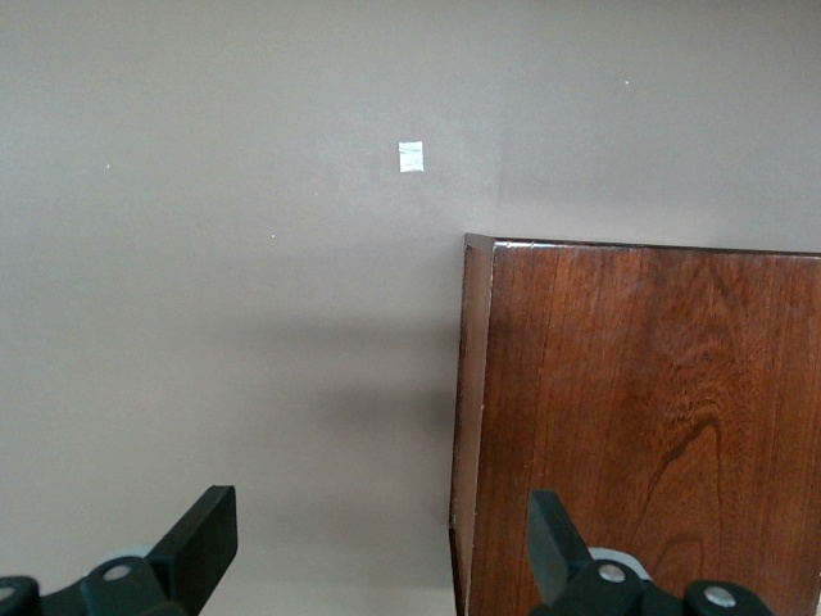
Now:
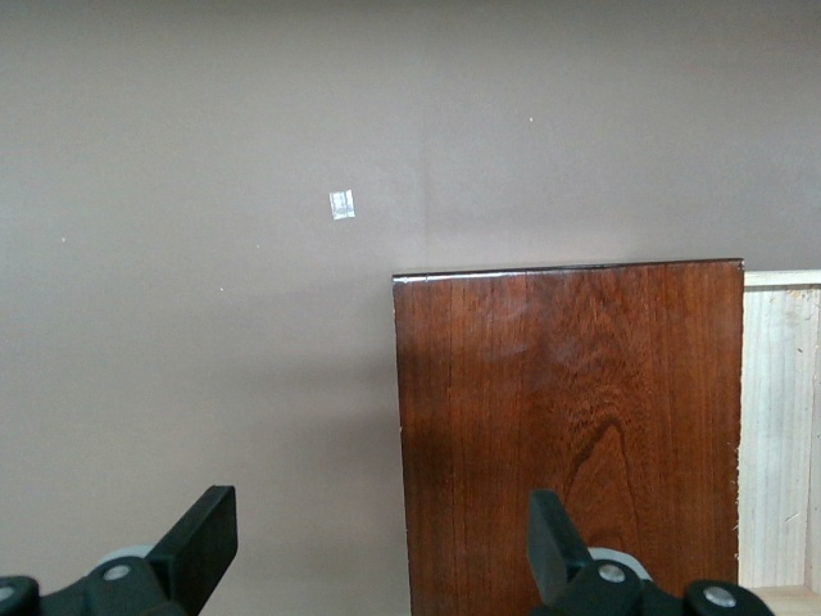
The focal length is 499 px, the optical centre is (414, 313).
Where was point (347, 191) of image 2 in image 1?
[417, 143]
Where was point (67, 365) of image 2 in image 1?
[102, 301]
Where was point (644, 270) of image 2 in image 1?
[772, 259]
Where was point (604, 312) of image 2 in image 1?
[721, 301]
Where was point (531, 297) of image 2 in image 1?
[644, 277]
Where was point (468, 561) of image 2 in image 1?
hidden
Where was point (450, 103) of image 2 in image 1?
[541, 55]
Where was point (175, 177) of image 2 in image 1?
[232, 109]
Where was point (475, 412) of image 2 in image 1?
[565, 396]
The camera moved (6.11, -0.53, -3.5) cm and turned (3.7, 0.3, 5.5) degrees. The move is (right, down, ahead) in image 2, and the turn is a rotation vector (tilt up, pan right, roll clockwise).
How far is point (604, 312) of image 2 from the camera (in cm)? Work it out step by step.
Same point in image 1: (721, 301)
Lens distortion: small
Corrected for the turn = (721, 301) rotated by (-3.7, -0.3, -5.5) degrees = (716, 304)
Parallax in x = 716 - 604 = 112 px
Pixels from centre = 716 - 414 = 302 px
Depth = (focal length * move right - pixels from centre * move ahead) / parallax = (499 * 6.11 - 302 * (-3.5)) / 112 = (3048.89 - (-1057)) / 112 = 4105.89 / 112 = 36.7 cm
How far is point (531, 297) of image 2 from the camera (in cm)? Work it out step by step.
Same point in image 1: (644, 277)
Lens distortion: small
Corrected for the turn = (644, 277) rotated by (-3.7, -0.3, -5.5) degrees = (637, 288)
Parallax in x = 637 - 531 = 106 px
Pixels from centre = 637 - 414 = 223 px
Depth = (focal length * move right - pixels from centre * move ahead) / parallax = (499 * 6.11 - 223 * (-3.5)) / 106 = (3048.89 - (-780.5)) / 106 = 3829.39 / 106 = 36.1 cm
